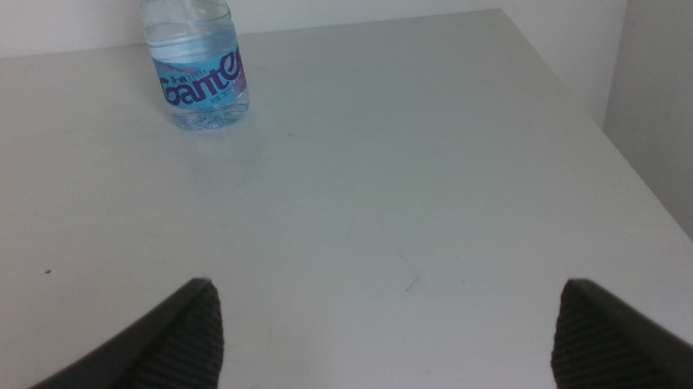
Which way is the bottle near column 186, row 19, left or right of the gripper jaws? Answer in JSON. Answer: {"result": "left"}
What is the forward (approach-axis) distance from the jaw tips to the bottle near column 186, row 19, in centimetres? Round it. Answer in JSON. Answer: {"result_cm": 32}
